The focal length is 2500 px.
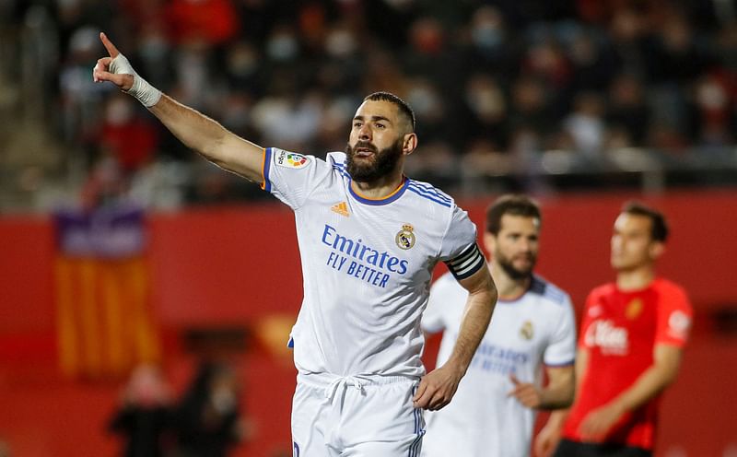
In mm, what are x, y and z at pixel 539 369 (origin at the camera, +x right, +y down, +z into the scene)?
(955, 790, 13984)

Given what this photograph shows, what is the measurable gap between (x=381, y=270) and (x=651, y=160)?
55.1ft

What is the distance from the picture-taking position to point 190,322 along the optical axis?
2773 centimetres

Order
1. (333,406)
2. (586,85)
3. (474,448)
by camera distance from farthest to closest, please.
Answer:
(586,85) → (474,448) → (333,406)

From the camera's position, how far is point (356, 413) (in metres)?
10.9

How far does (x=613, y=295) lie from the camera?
50.1 ft

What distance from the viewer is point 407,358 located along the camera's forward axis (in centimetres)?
1120

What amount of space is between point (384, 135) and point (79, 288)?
16569 mm

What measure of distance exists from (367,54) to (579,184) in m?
3.36

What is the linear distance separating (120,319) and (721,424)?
6.94 m

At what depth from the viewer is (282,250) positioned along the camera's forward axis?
2795cm

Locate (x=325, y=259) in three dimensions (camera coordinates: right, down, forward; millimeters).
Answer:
(-189, 136, 11039)

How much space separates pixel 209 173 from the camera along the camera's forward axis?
27.2 meters

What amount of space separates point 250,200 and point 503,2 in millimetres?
5775

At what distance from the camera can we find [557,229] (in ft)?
91.4

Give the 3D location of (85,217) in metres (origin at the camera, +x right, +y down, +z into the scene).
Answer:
(-3.03, -0.11, 26.72)

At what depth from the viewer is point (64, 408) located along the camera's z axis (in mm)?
27656

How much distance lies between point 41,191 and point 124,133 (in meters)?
1.67

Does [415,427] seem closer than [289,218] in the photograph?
Yes

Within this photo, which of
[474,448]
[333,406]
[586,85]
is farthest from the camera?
[586,85]

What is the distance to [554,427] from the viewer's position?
1452 cm

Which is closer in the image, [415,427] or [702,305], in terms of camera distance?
[415,427]

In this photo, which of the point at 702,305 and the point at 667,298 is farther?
the point at 702,305
